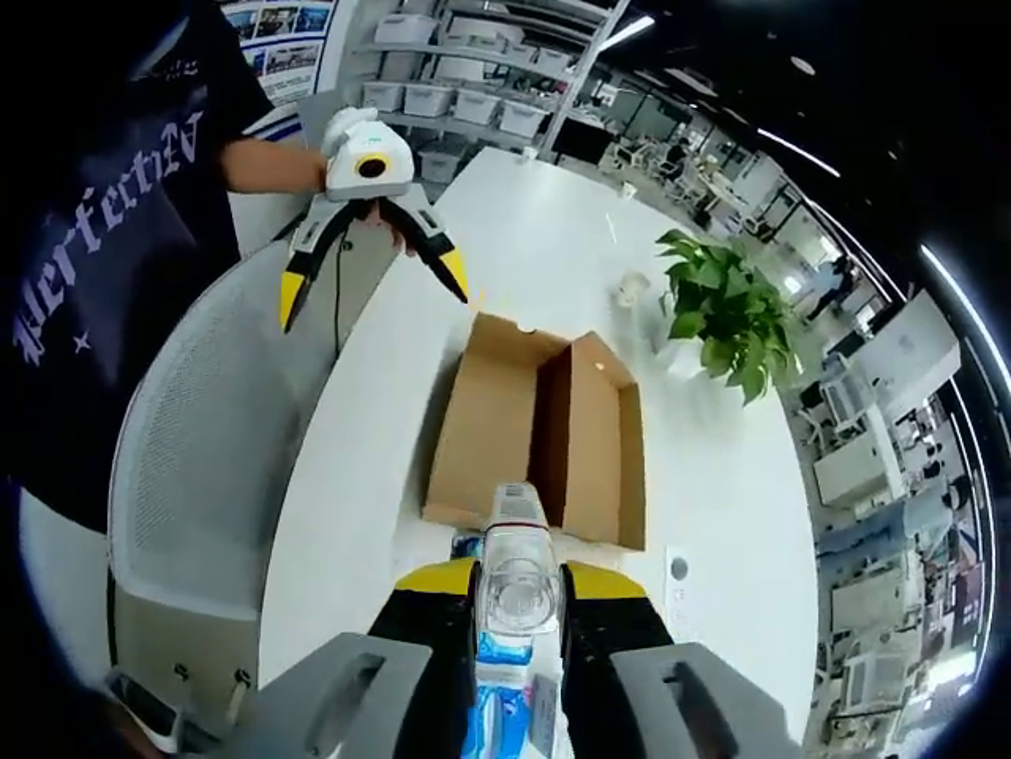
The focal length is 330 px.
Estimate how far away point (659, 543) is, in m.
0.481
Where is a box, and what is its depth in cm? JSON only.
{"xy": [542, 411], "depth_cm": 52.2}
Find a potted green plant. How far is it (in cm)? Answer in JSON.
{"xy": [760, 359], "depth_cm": 50.3}
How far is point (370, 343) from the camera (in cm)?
48.9
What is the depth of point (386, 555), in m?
0.351
